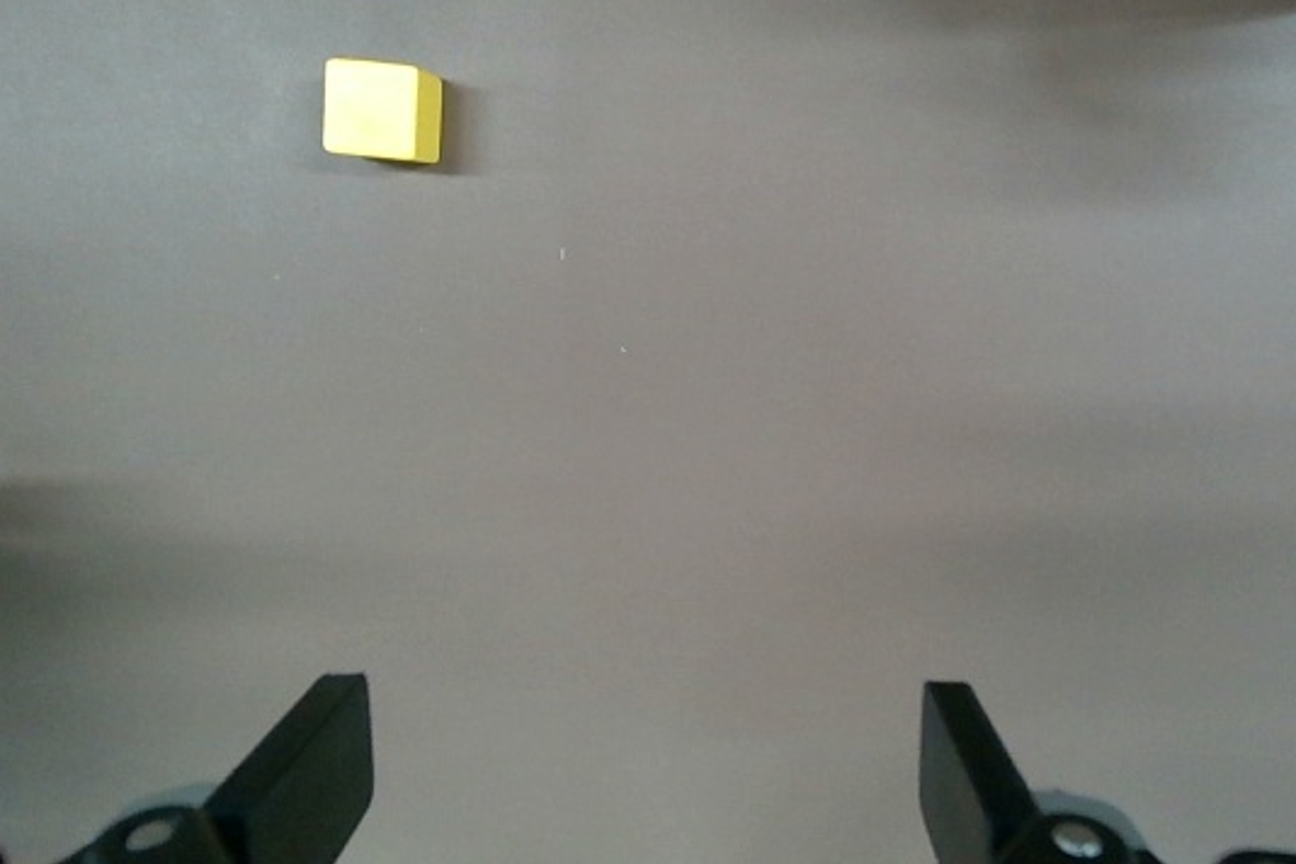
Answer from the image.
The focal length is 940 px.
How wide is the yellow block seen at (379, 105) from the gripper's point of view, in inches?
2.4 inches
